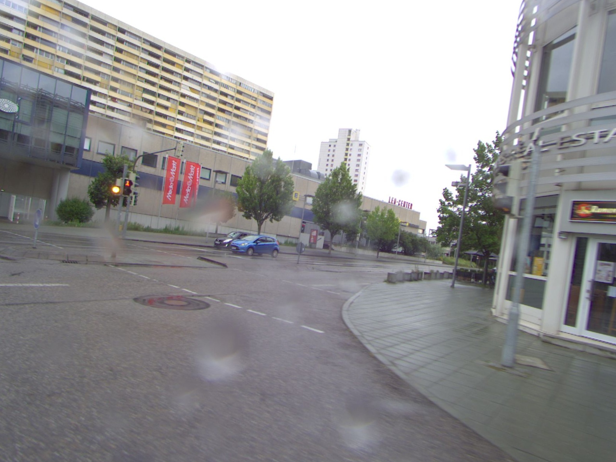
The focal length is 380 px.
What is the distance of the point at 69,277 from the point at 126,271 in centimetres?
232

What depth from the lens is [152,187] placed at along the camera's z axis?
46.2m

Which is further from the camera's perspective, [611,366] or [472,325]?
[472,325]

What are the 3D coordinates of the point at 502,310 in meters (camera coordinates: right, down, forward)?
(5.26, 2.09, 10.40)

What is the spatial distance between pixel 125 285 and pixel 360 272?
17805 millimetres

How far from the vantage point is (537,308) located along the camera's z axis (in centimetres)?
924

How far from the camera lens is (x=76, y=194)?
1609 inches

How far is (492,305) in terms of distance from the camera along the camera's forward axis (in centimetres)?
1394

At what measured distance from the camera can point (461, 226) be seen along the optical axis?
24421 mm

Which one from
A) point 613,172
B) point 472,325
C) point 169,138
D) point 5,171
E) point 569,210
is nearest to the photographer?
point 613,172

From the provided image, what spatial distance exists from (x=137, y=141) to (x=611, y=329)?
46191mm

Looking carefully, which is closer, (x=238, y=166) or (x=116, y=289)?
(x=116, y=289)

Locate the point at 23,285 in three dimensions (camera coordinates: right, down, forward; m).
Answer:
(-5.35, 0.99, 7.15)

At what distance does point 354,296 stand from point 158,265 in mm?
6909

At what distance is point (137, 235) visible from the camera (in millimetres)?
30722

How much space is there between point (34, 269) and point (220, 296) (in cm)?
453

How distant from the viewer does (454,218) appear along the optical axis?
2473 centimetres

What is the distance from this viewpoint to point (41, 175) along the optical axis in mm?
38719

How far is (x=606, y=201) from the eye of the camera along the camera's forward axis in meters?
7.98

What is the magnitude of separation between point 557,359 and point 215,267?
11.7m

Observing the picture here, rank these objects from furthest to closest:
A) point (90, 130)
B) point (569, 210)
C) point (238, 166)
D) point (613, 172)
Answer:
point (238, 166) → point (90, 130) → point (569, 210) → point (613, 172)

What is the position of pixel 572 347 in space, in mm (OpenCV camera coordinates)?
(5447, 2309, 7896)
